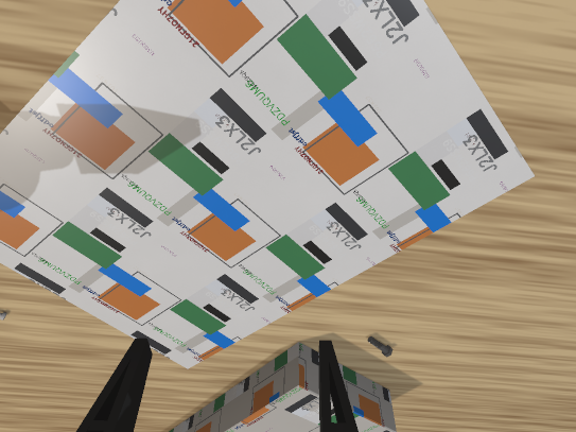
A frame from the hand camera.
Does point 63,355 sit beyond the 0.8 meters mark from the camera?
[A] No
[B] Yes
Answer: [A]
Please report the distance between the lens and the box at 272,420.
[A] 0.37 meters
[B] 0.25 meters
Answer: [A]
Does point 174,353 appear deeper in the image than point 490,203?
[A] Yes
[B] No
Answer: [A]
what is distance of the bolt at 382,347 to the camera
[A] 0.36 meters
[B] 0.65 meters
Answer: [A]
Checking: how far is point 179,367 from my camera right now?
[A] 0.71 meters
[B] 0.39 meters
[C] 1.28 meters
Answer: [B]
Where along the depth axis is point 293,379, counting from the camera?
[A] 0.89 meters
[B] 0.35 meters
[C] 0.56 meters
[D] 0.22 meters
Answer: [B]
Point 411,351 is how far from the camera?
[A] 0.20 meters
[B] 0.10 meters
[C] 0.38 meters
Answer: [C]
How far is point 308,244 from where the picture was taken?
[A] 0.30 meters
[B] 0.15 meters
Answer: [A]
